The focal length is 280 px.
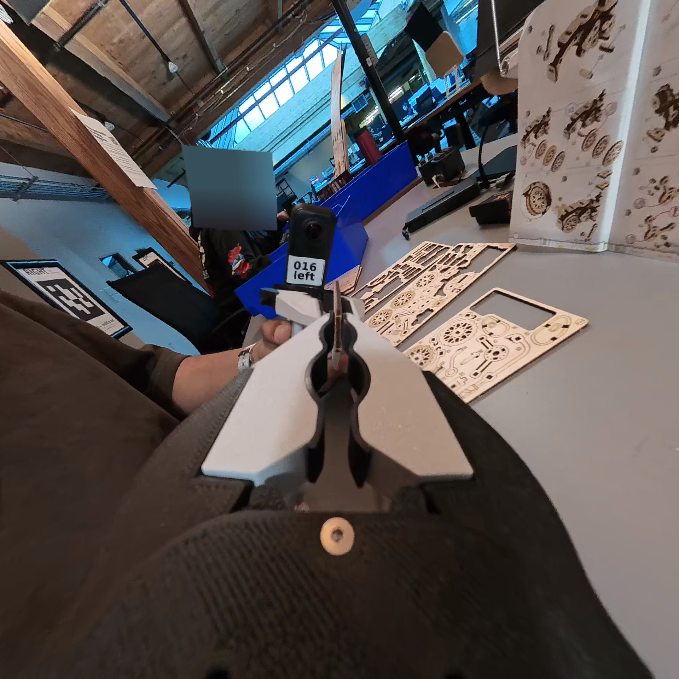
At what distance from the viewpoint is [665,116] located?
6.43 inches

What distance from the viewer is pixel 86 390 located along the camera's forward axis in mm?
297

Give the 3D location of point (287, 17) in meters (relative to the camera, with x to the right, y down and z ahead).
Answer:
(-0.841, -5.229, 4.626)

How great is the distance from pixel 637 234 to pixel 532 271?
6.8cm

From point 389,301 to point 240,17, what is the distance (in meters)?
6.527

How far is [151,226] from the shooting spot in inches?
70.08

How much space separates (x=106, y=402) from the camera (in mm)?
302

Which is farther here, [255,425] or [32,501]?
[32,501]

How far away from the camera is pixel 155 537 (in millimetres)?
53

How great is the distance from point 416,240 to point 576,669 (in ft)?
1.667

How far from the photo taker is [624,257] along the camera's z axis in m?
0.203

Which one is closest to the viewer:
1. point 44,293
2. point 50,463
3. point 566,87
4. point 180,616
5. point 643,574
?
point 180,616

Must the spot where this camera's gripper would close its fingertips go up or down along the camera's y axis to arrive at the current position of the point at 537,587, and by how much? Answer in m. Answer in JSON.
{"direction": "down", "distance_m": 0.053}

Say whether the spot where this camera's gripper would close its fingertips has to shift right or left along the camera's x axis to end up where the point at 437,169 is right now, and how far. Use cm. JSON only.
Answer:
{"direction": "right", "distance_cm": 23.7}

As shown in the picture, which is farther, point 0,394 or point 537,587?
point 0,394

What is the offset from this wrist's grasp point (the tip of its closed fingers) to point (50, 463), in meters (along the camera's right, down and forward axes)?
(-0.240, 0.117, 0.084)

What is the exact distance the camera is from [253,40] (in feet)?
16.162

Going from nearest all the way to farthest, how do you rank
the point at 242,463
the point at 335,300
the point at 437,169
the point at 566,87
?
the point at 242,463 → the point at 335,300 → the point at 566,87 → the point at 437,169

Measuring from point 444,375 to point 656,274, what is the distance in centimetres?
14.3

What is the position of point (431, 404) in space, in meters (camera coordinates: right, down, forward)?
(0.026, 0.019, 0.082)

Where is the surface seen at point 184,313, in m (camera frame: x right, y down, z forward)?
(-0.710, -0.121, 1.308)

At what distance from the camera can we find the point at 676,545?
0.326 feet

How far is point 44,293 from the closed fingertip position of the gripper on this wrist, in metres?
1.056

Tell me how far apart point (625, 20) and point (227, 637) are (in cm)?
31.0

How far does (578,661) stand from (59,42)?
437.9cm

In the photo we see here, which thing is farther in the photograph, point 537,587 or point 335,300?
point 335,300

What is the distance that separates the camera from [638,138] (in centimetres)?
17.8
